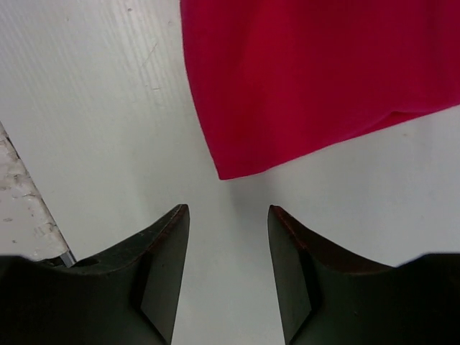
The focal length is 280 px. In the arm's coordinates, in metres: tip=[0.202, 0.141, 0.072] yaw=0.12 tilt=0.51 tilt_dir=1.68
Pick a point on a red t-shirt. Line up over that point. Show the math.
Red t-shirt: at (292, 78)
Spot straight below the gripper: (228, 168)
Offset right in the image ≈ 0.044 m
Offset up in the image ≈ 0.064 m
Image right, in the arm's axes = (cos(yaw), sin(yaw)) = (cos(0.12), sin(0.12)) = (0.993, 0.120)
Image up, in the arm's axes = (-sin(yaw), cos(yaw)) = (-0.120, 0.993)
Move = offset right * image right + offset up * image up = 0.044 * (0.993, 0.120) + 0.064 * (-0.120, 0.993) = (0.036, 0.069) m
Target = tip + move = (0.202, 0.141) + (0.036, 0.069) = (0.238, 0.210) m
Length of the move = sqrt(0.036^2 + 0.069^2) = 0.078 m
Lined up to begin with (within 0.02 m)? 0.078 >= 0.02, so no
